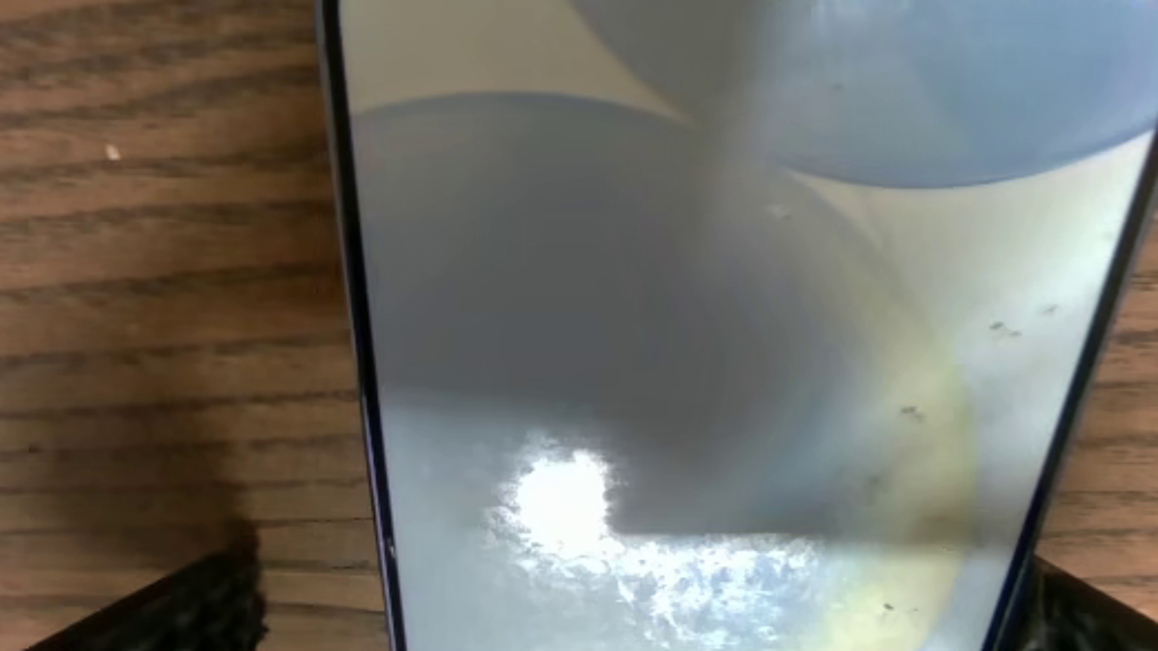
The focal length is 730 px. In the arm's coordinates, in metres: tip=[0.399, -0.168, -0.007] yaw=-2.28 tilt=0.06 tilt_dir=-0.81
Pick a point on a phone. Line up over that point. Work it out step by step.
Phone: pixel (747, 172)
Spot straight below the gripper: (592, 595)
Offset right in the image ~ 0.014 m
Offset up in the image ~ 0.056 m
Image right, in the arm's axes = (cos(yaw), sin(yaw)) = (cos(-2.28), sin(-2.28)) = (-0.651, -0.759)
Image up, in the arm's axes = (-sin(yaw), cos(yaw)) = (0.759, -0.651)
Move = offset right * image right + offset up * image up = 0.014 * (-0.651, -0.759) + 0.056 * (0.759, -0.651) = (0.033, -0.047) m
Target = tip + move = (0.399, -0.168) + (0.033, -0.047) = (0.432, -0.215) m
Distance to move = sqrt(0.033**2 + (-0.047)**2) = 0.057 m
Lined up already (within 0.02 m)? 0.057 >= 0.02, so no
